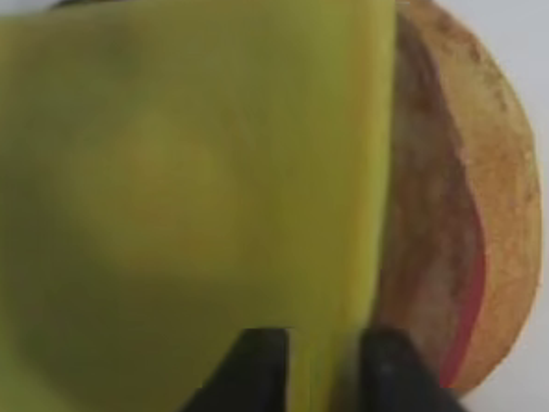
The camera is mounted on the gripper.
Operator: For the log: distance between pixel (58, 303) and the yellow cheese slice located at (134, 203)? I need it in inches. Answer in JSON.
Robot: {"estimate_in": 0.8}
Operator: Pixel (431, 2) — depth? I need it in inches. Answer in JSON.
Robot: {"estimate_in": 6.9}
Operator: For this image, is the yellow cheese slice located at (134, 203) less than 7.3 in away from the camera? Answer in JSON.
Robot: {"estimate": true}
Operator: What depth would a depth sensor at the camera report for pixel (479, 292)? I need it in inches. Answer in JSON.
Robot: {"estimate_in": 6.3}
